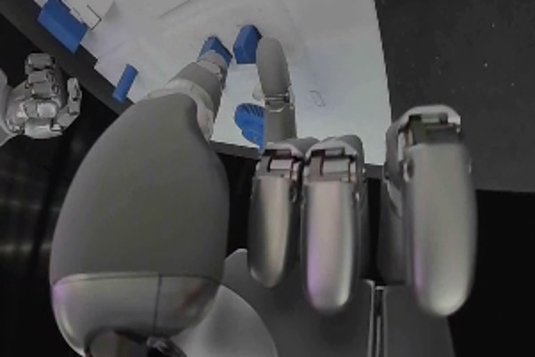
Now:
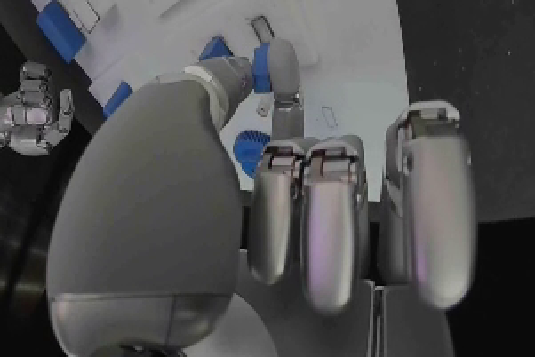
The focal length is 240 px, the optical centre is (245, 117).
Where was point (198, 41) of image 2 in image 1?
[195, 38]
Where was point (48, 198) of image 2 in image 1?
[62, 161]
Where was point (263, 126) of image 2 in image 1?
[260, 105]
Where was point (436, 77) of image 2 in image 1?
[413, 77]
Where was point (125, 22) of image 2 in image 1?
[125, 16]
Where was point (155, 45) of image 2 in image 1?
[156, 36]
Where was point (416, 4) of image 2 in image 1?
[396, 18]
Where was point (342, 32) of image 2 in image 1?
[326, 38]
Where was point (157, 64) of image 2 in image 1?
[159, 50]
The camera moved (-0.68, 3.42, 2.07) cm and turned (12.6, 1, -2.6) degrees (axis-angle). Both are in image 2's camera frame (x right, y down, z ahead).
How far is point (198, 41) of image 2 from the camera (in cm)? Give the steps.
Same point in image 1: (195, 38)
Lens distortion: too large to triangulate
Depth by eye ≈ 17.1 cm
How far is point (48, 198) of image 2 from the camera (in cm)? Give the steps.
Same point in image 1: (62, 161)
Lens distortion: too large to triangulate
Depth by eye ≈ 84.3 cm
